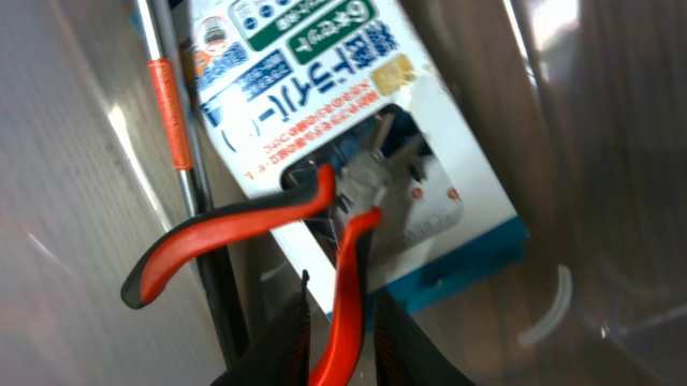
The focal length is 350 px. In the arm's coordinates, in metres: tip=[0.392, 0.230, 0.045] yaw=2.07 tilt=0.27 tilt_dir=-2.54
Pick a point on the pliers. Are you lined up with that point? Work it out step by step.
Pliers: at (234, 223)
Where the gripper would land: (341, 296)
Gap right in the image: about -0.033 m
Gap up in the image: about 0.023 m
Image right, in the arm's axes = (cos(yaw), sin(yaw)) = (cos(2.07), sin(2.07)) = (-0.479, 0.878)
Image up, in the arm's axes = (-sin(yaw), cos(yaw)) = (-0.878, -0.479)
Move = gap right * image right + gap up * image up = -0.033 * (-0.479, 0.878) + 0.023 * (-0.878, -0.479) = (-0.004, -0.040) m
Target = tip + move = (0.392, 0.230) + (-0.004, -0.040) = (0.388, 0.190) m
Length of the move = sqrt((-0.004)^2 + (-0.040)^2) = 0.040 m
Lined up (within 0.02 m)? 0.040 >= 0.02, so no
